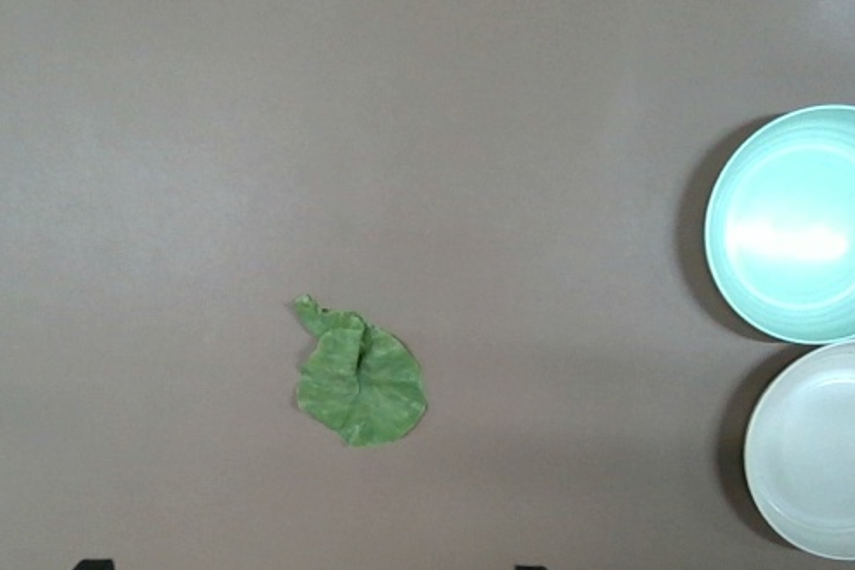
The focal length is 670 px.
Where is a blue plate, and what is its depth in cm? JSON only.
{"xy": [809, 200], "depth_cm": 57.9}
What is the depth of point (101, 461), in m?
0.614
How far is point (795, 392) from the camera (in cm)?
59.2
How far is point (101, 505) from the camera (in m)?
0.618
